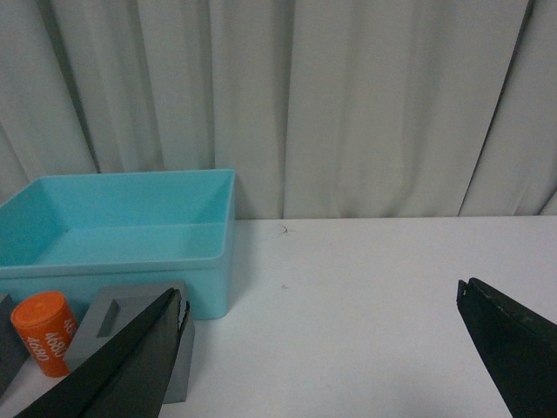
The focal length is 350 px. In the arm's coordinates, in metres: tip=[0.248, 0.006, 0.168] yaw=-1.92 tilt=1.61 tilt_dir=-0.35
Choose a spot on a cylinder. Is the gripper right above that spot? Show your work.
Cylinder: pixel (43, 320)
Where the gripper would land: below the image
Error right in the image ≈ -0.236 m
Error up in the image ≈ 0.165 m
Image right, in the arm's axes = (cos(yaw), sin(yaw)) = (cos(-1.92), sin(-1.92)) = (-0.342, -0.940)
Image up, in the arm's axes = (-sin(yaw), cos(yaw)) = (0.940, -0.342)
Move = error right * image right + error up * image up = -0.236 * (-0.342, -0.940) + 0.165 * (0.940, -0.342) = (0.236, 0.165) m
Target = tip + move = (0.248, 0.006) + (0.236, 0.165) = (0.484, 0.171) m
Length of the move = sqrt(0.236^2 + 0.165^2) = 0.288 m
Lined up (within 0.02 m)? 0.288 >= 0.02, so no
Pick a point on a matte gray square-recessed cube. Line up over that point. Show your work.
Matte gray square-recessed cube: pixel (117, 304)
Where the gripper would land: below the image
Error right in the image ≈ -0.176 m
Error up in the image ≈ 0.192 m
Image right, in the arm's axes = (cos(yaw), sin(yaw)) = (cos(-1.92), sin(-1.92)) = (-0.342, -0.940)
Image up, in the arm's axes = (-sin(yaw), cos(yaw)) = (0.940, -0.342)
Move = error right * image right + error up * image up = -0.176 * (-0.342, -0.940) + 0.192 * (0.940, -0.342) = (0.241, 0.100) m
Target = tip + move = (0.248, 0.006) + (0.241, 0.100) = (0.489, 0.106) m
Length of the move = sqrt(0.241^2 + 0.100^2) = 0.261 m
Already lined up (within 0.02 m)? 0.261 >= 0.02, so no
